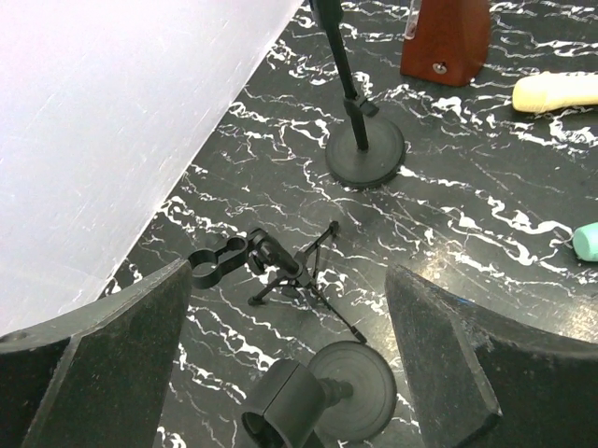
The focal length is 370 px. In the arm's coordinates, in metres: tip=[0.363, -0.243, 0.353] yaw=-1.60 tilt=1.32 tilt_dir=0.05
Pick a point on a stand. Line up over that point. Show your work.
Stand: pixel (364, 149)
Going straight down, the gripper lands at: (372, 352)
Gap right in the picture ≈ 0.015 m, after correcting for the viewing angle (in raw pixels, the point is left of the landing spot)
Gap up in the picture ≈ 0.275 m
Picture right, in the arm's axes = (cos(yaw), sin(yaw)) = (cos(-1.60), sin(-1.60)) = (-0.029, -1.000)
Picture up, in the arm's axes = (-sin(yaw), cos(yaw)) = (1.000, -0.029)
Move = gap right × picture right + gap up × picture up = 0.015 × (-0.029, -1.000) + 0.275 × (1.000, -0.029) = (0.275, -0.023) m
Goal = tip + move = (0.363, -0.243) + (0.275, -0.023) = (0.638, -0.266) m
Length of the move = √(0.275² + (-0.023)²) = 0.276 m
Lined up already (within 0.02 m)? 0.276 ≥ 0.02, so no
